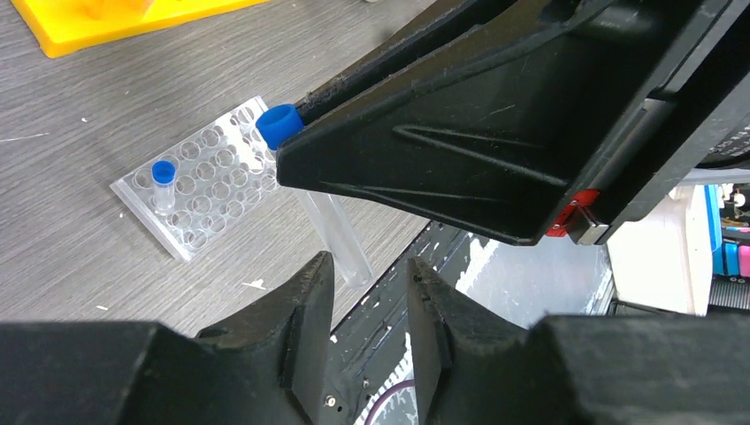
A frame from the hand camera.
Sideways adjustment for the yellow rack at <71, 24>? (in cm) Number only. Use signs: + is right. Answer: -20.4
If I'm looking through this camera, how far away is the small blue-capped vial at <163, 170>? (in cm) Number only. Answer: 23.3
To get my fingers lined up with the small blue-capped vial at <163, 170>, which way and how far do I move sideways? (in cm) Number only. Positive means right. Answer: -12.7
find the forward offset of the yellow rack at <71, 24> from the fingertips along the tool axis
(in cm) Number only. Answer: 18.3
